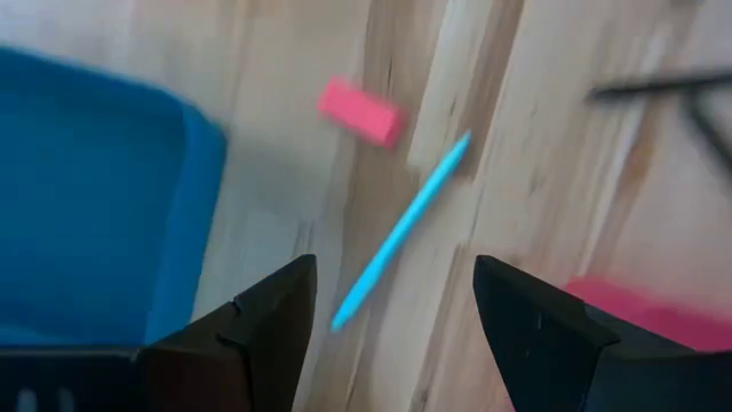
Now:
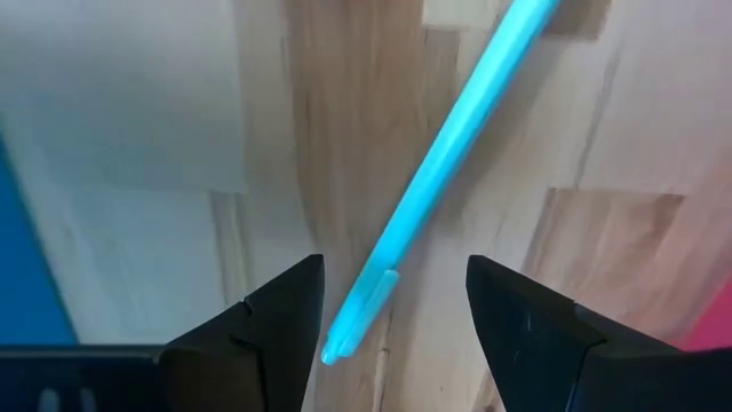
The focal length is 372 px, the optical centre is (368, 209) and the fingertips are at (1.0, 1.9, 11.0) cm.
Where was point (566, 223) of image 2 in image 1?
[465, 264]
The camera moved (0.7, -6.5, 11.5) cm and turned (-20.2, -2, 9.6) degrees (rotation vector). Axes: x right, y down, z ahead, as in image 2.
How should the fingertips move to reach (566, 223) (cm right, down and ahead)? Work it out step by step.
Match in image 1: (465, 264)
Lens distortion: small
With the camera's turn undone = (465, 264) rotated by (20.2, 2, -9.6) degrees = (478, 113)
Shift in y = 113 - 223 = -110 px
Pixels from centre = 113 - 209 = -96 px
Depth = (focal length · move down - pixels from centre · move ahead) / shift = (372 · (-6.5) - (-96) · 11.5) / (-110) = (-2418 - (-1104)) / (-110) = -1314 / (-110) = 11.9 cm
Right of the camera = (x - centre x) · depth / focal length = (566 - 368) · 11.9 / 372 = 6.3 cm
Down from the camera = (y - centre y) · depth / focal length = (223 - 209) · 11.9 / 372 = 0.4 cm
From the fingertips = (right, down, depth) - fingertips = (6.3, 0.4, 11.9) - (1.0, 1.9, 11.0) = (5.3, -1.5, 0.9) cm
Between the fingers? no
